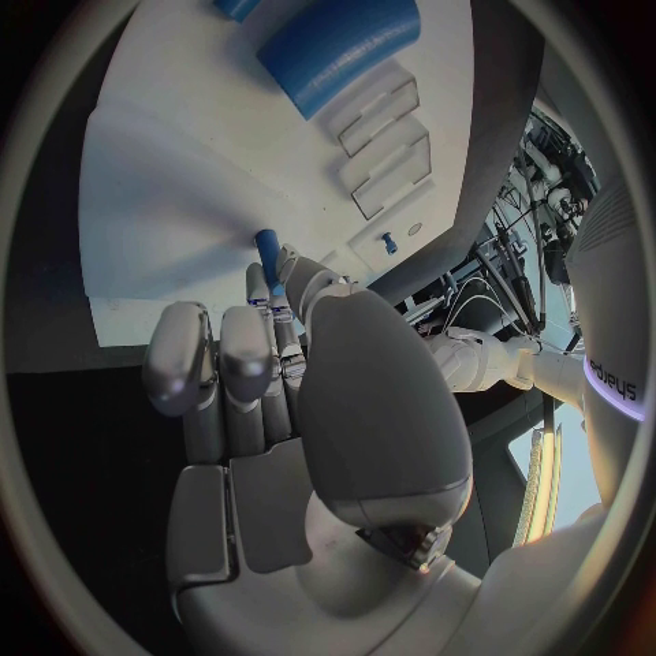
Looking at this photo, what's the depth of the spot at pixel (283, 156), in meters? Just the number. 0.094
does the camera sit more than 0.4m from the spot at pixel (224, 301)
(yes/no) no
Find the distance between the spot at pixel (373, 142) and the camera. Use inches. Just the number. 3.7
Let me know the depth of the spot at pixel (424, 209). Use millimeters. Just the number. 193
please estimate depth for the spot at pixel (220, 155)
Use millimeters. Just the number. 76
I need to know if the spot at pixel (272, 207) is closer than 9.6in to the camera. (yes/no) yes
